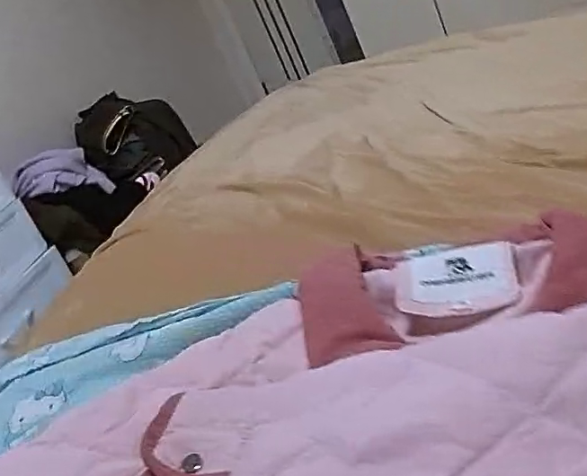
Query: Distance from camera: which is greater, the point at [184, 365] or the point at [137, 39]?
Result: The point at [137, 39]
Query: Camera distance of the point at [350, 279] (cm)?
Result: 41.0 cm
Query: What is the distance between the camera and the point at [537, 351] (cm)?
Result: 25.5 cm
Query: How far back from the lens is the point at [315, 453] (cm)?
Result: 26.7 cm
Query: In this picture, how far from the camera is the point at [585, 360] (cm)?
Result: 23.7 cm
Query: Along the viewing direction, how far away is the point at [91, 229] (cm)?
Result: 164.2 cm
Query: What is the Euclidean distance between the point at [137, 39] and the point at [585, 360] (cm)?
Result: 283.7 cm
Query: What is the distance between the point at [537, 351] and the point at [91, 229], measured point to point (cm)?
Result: 158.1 cm
